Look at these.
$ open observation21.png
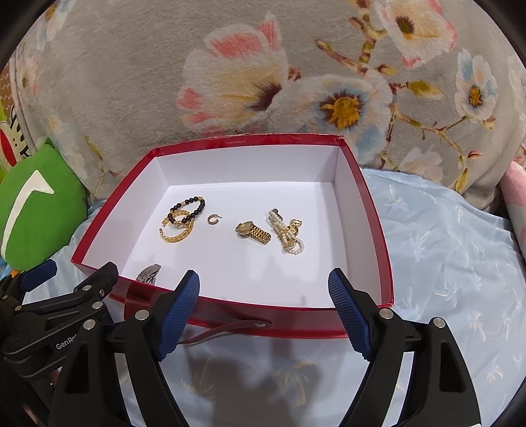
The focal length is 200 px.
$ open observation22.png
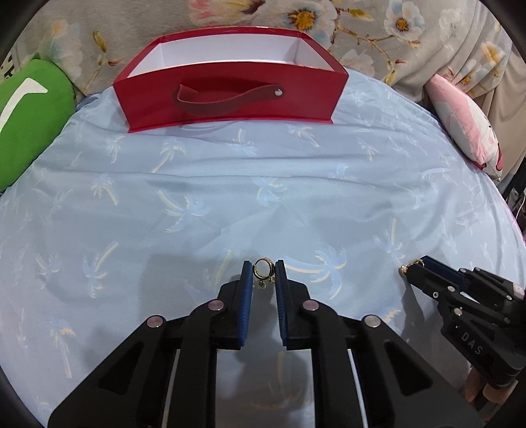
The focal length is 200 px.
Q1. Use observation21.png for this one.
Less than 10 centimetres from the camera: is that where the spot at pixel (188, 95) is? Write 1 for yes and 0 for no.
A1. 0

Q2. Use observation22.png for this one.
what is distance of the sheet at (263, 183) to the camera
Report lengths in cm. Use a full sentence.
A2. The depth at the sheet at (263, 183) is 18.6 centimetres.

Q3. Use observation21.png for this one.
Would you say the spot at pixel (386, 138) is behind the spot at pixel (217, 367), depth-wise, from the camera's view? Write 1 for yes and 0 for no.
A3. 1

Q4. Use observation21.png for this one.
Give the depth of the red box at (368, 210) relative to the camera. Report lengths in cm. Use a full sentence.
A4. Seen from the camera, the red box at (368, 210) lies at a depth of 17.7 centimetres.

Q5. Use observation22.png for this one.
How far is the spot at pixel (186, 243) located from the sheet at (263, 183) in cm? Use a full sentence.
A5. Going straight from the spot at pixel (186, 243) to the sheet at (263, 183) covers 8.7 centimetres.

